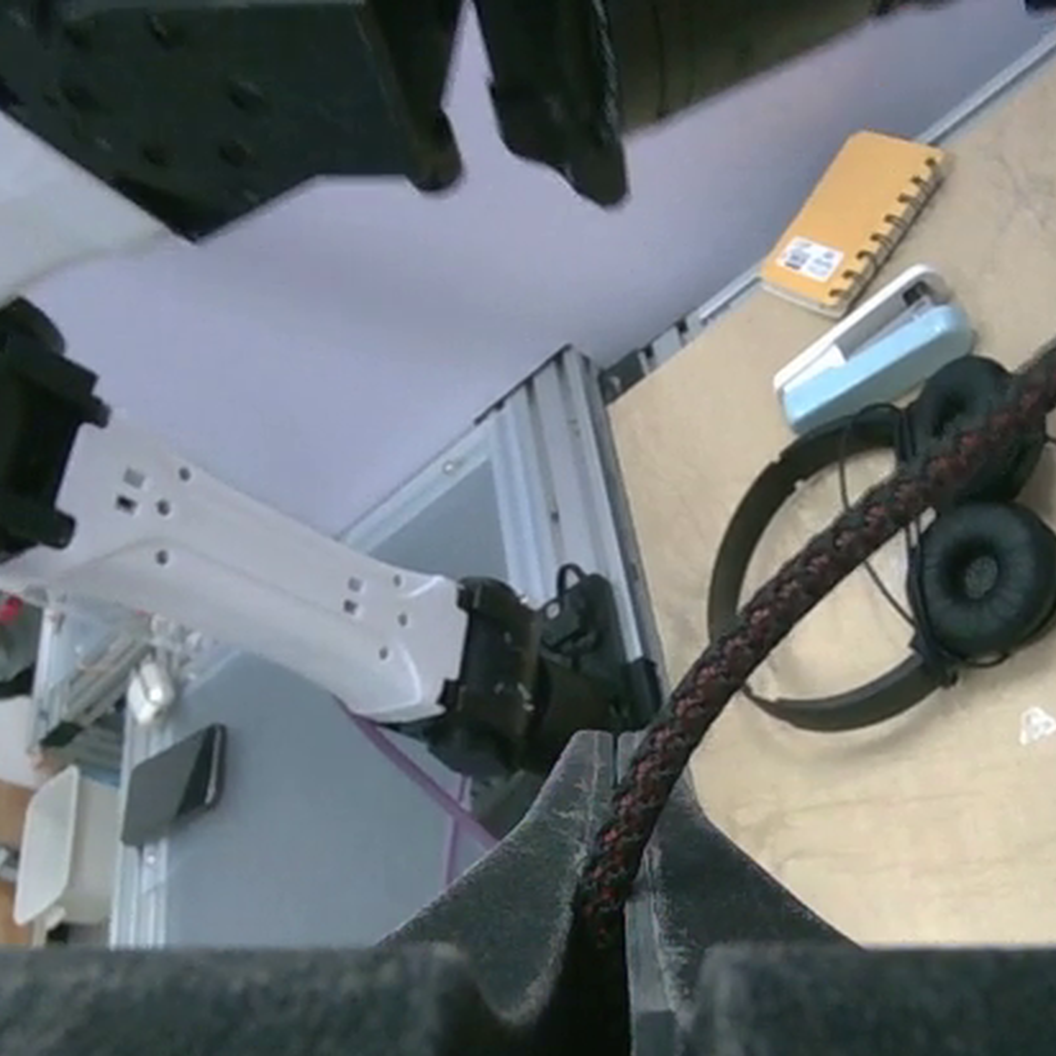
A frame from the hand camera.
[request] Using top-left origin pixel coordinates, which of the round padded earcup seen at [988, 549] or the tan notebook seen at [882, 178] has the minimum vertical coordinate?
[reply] the tan notebook
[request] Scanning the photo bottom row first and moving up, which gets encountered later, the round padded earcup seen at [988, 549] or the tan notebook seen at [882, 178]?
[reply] the tan notebook
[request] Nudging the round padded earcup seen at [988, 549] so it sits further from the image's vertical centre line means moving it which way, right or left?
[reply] right
